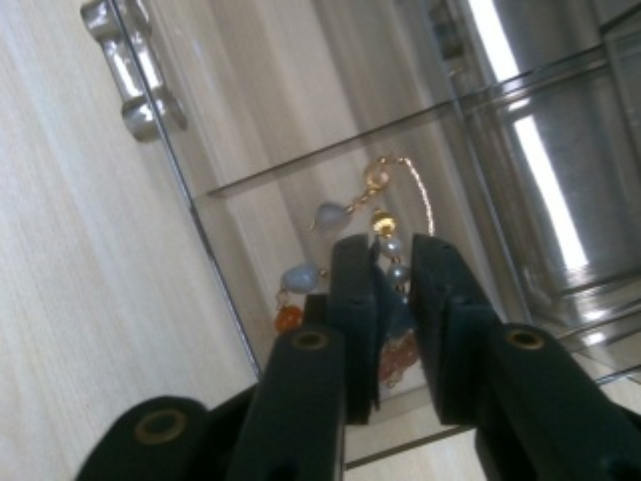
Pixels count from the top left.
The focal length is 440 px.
Query: How far is the spot at pixel (147, 395) from me, looking through this camera?
Result: It's 15.6 cm away.
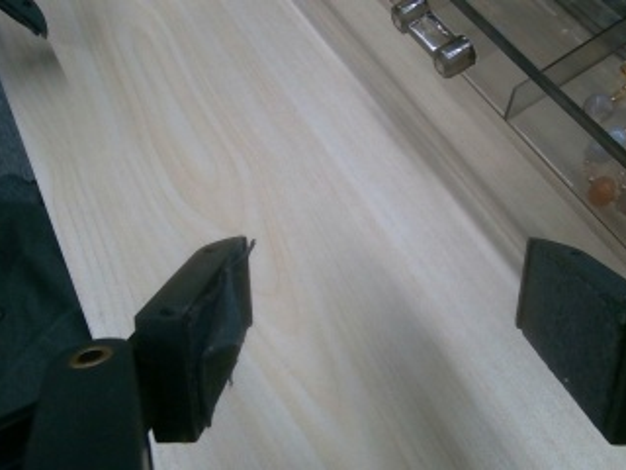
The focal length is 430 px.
Query: How far is the spot at pixel (507, 253) from me, looking through this camera?
Result: It's 15.1 cm away.
